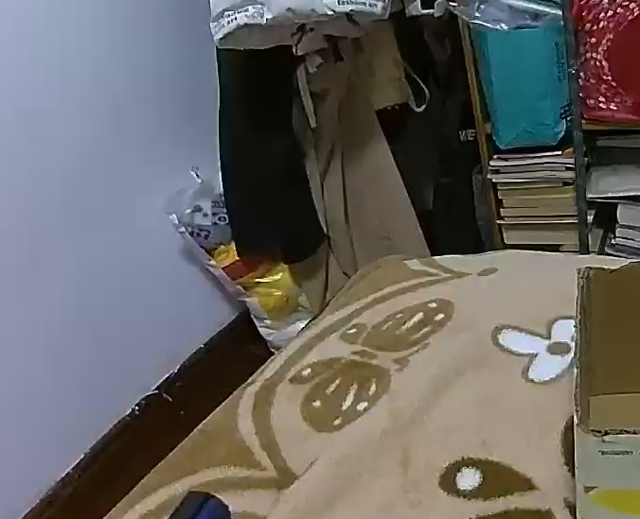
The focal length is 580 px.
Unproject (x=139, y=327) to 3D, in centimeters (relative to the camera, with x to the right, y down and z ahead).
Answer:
(-40.3, 13.7, 124.5)

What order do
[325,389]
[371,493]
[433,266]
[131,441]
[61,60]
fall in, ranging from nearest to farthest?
[371,493], [325,389], [433,266], [61,60], [131,441]

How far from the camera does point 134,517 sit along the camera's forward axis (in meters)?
0.434

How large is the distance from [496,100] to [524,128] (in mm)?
76

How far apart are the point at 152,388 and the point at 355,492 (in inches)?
39.65

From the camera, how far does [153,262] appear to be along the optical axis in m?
1.261

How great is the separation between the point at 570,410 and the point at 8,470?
109.2cm

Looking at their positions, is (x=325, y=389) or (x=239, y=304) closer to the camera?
(x=325, y=389)

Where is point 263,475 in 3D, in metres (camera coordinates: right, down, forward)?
(-0.050, 0.165, 0.437)

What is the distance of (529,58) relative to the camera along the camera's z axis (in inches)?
38.74

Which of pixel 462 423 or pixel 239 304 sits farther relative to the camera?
pixel 239 304

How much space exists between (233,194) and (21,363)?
54.9 centimetres

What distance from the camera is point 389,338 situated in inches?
21.82

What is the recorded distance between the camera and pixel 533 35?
3.137 feet

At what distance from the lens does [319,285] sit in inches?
50.77

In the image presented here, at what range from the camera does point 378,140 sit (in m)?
1.186

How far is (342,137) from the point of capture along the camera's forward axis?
1.195m

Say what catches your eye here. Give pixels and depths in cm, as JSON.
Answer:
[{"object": "beige flowered blanket", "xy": [390, 488], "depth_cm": 36.4}]
